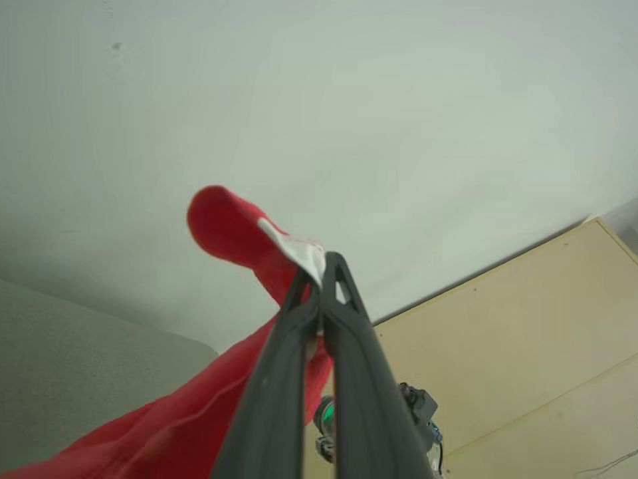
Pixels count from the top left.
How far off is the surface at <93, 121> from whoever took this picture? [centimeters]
38.3
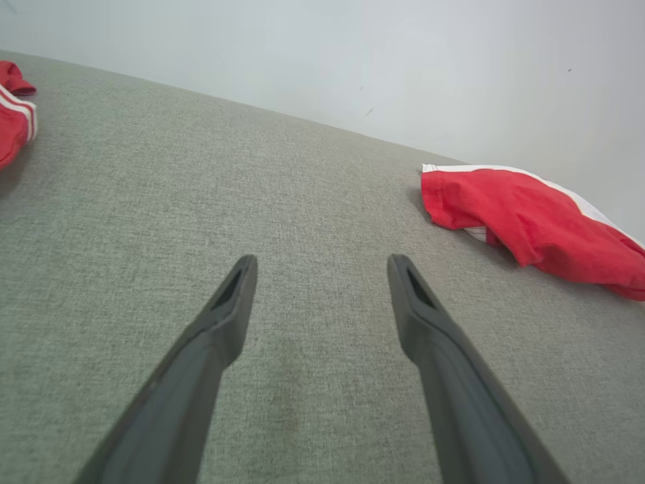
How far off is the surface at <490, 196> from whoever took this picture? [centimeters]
27.9
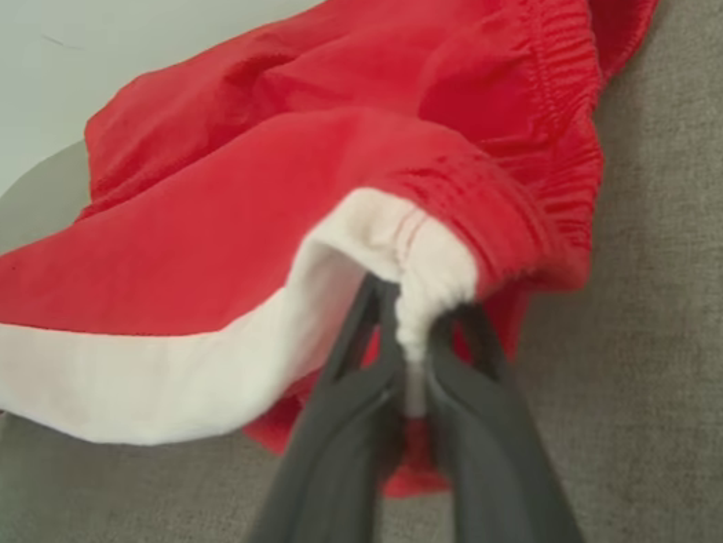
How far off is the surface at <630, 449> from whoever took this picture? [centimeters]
9.9
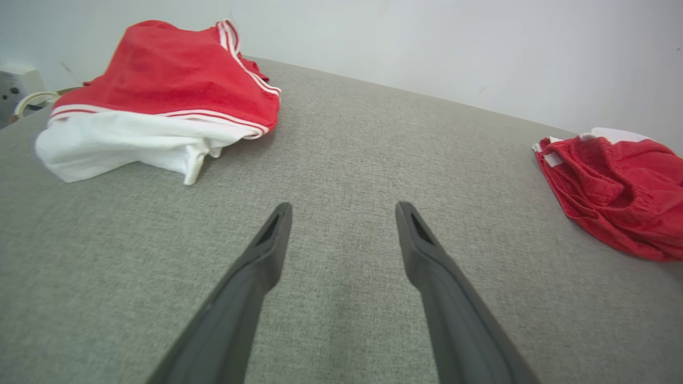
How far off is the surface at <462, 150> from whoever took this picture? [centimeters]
27.1
